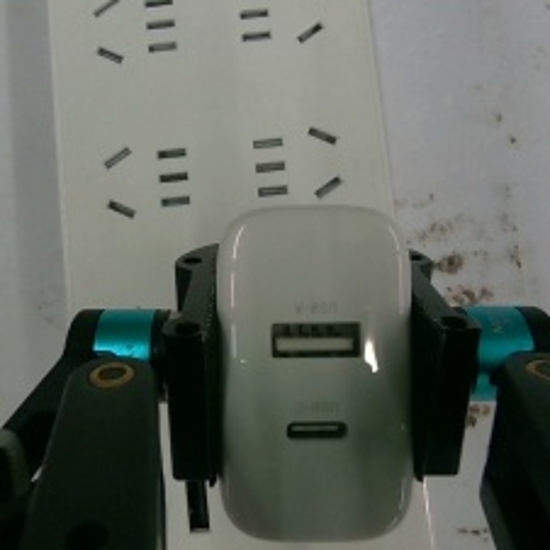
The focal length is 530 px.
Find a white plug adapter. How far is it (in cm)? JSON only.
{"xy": [312, 261], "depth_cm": 8.5}
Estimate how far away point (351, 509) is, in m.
0.08
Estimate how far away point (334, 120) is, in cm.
13.7
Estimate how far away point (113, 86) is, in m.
0.14
